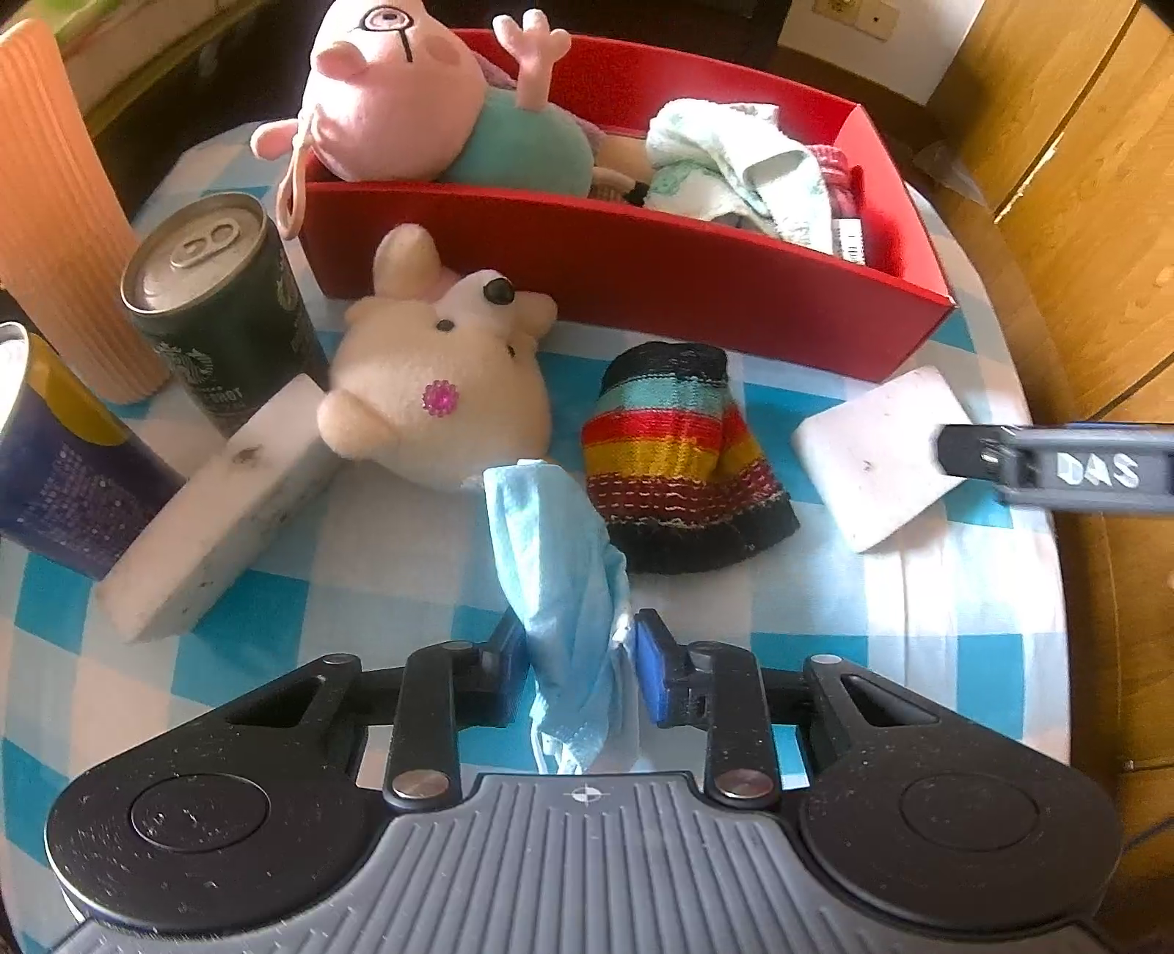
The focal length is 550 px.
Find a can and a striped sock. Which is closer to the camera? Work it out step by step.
Can: at (221, 309), depth ≈ 12.4 cm
Striped sock: at (676, 456), depth ≈ 18.5 cm
Compare the depths: 12.4 < 18.5
Closer to the camera: can
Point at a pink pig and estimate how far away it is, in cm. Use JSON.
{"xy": [412, 103], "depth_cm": 14.9}
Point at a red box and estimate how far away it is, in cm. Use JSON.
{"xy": [624, 287], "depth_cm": 21.2}
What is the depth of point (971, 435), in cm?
15.1
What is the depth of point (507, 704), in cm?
10.0
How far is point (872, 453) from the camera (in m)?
0.207
